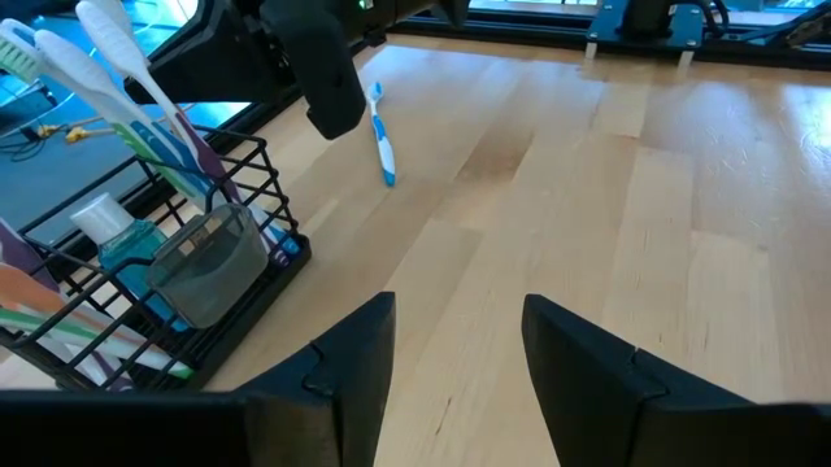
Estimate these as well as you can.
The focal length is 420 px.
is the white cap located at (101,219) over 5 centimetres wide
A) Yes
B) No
B

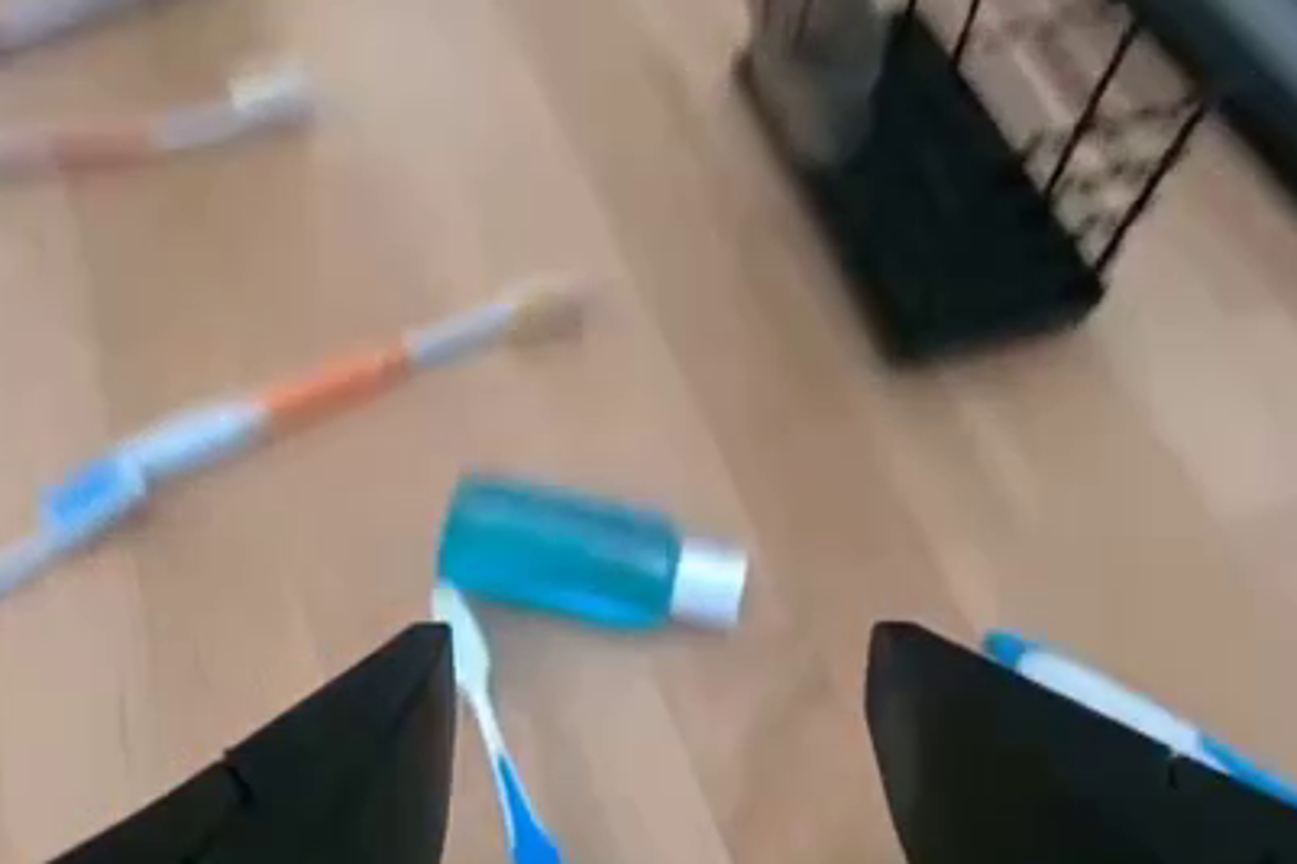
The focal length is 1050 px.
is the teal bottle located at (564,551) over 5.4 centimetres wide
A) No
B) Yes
A

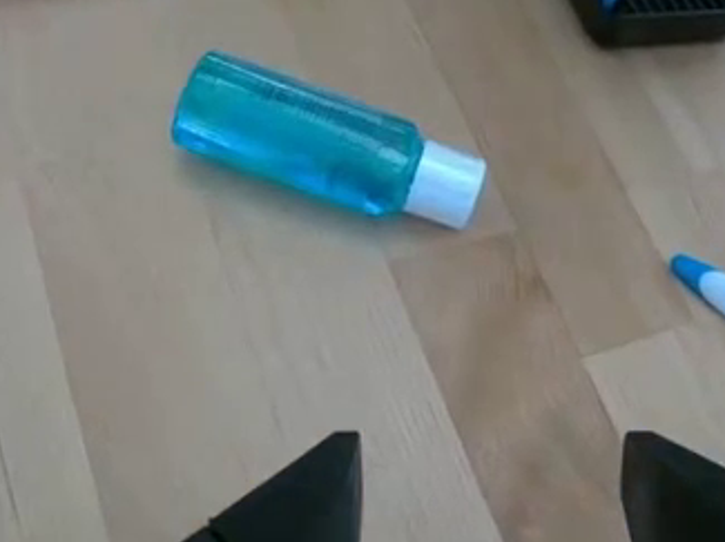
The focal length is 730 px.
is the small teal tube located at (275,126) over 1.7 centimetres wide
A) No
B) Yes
B

